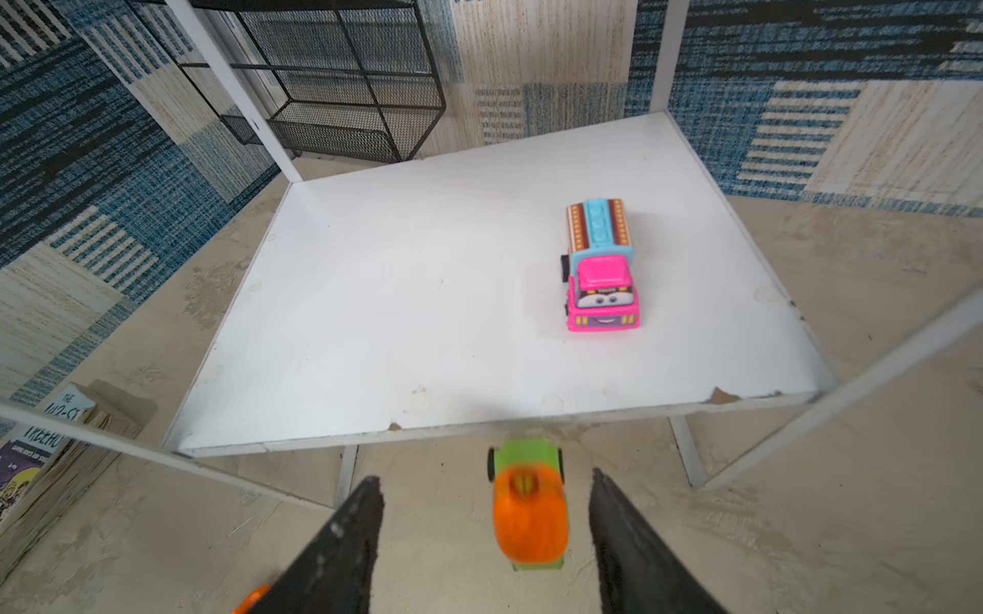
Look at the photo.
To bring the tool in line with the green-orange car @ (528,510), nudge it right.
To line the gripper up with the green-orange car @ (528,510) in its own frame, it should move 1.7 cm to the right and 3.3 cm down.
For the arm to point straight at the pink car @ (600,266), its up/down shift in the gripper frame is 3.7 cm up.
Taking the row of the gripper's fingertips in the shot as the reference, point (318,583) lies below it.
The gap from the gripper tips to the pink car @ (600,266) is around 9.1 cm.
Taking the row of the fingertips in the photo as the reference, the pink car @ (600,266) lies above it.
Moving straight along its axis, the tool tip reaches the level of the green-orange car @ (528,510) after 1.9 cm.
